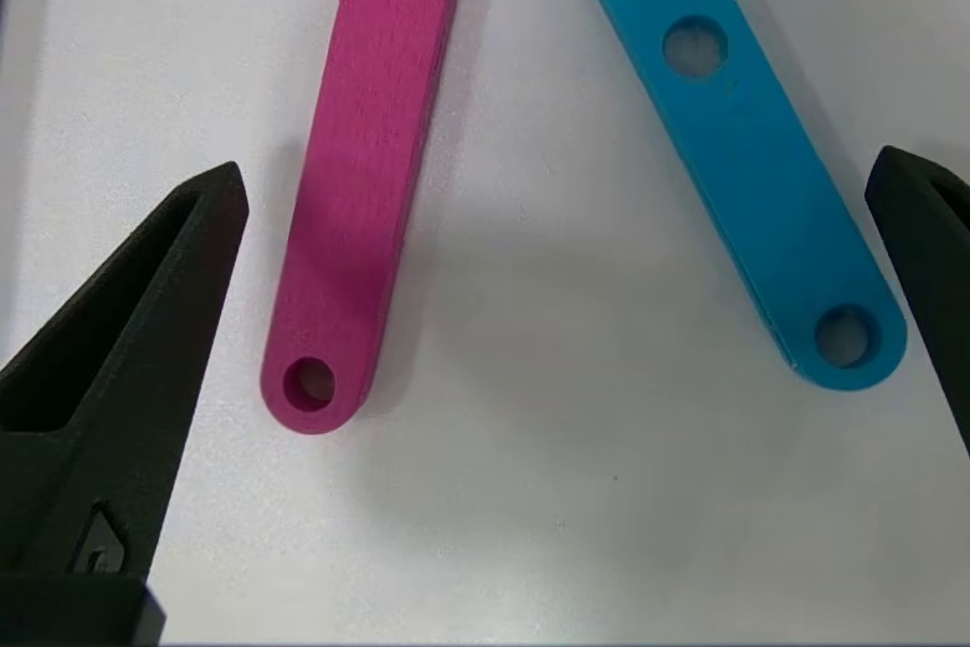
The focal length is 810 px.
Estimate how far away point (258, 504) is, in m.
0.141
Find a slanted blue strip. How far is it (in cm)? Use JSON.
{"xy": [776, 208], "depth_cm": 12.4}
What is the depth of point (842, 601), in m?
0.128
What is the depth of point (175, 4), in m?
0.145
